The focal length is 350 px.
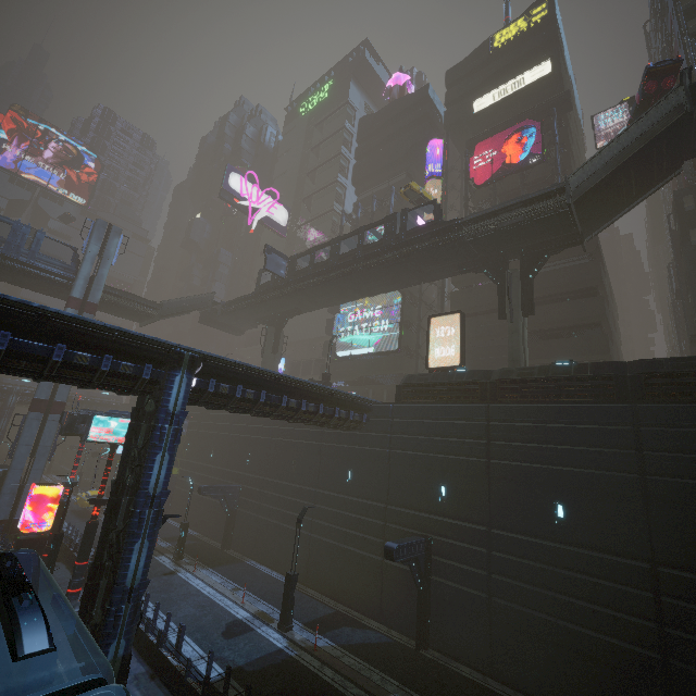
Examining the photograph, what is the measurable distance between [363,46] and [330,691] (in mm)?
90242

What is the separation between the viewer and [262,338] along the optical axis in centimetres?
6194

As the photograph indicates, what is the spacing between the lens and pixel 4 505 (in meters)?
26.2

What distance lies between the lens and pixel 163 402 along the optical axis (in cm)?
1347

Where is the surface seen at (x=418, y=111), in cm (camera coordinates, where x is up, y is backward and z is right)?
(3042, -4475, 902)

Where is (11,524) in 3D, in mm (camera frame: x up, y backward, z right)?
(-13401, -26391, -25525)

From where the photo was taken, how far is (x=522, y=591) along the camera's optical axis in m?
15.2

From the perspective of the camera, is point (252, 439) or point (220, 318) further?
point (220, 318)

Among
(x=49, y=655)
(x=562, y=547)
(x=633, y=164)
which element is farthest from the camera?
(x=633, y=164)

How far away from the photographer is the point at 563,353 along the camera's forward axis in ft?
86.3

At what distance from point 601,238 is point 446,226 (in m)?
63.6

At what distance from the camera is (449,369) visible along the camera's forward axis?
22.3m

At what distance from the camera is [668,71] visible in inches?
797

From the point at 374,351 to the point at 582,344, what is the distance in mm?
18970

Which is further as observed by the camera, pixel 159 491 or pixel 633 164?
pixel 633 164

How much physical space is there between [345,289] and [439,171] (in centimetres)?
2677

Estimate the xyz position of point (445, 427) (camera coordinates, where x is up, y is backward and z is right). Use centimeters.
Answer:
(-448, -1952, 546)

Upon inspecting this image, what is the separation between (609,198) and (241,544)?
35.1m

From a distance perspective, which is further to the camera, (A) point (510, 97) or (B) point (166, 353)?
(A) point (510, 97)

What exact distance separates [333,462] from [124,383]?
15161 mm

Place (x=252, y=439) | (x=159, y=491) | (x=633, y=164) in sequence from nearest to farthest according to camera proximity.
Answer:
(x=159, y=491), (x=633, y=164), (x=252, y=439)

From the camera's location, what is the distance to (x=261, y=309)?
40062 mm

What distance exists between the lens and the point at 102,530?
13750mm
